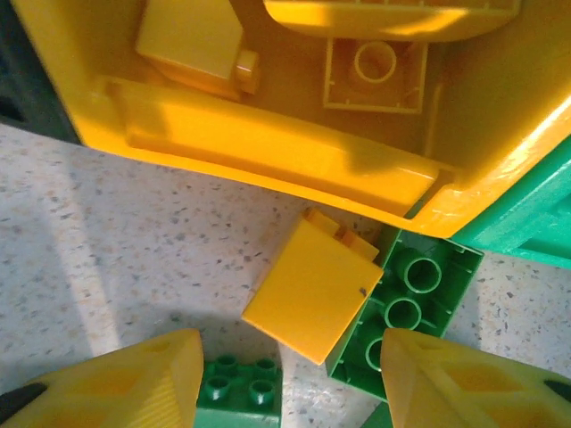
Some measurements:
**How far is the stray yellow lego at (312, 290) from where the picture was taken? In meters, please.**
Its depth is about 0.113 meters.

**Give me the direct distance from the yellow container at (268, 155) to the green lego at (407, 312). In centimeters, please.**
My estimate is 7.7 centimeters.

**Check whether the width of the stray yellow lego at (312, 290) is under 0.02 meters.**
nope

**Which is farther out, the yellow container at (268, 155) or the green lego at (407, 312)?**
The green lego sits farther back.

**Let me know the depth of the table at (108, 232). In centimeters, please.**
About 14.5 centimeters from the camera.

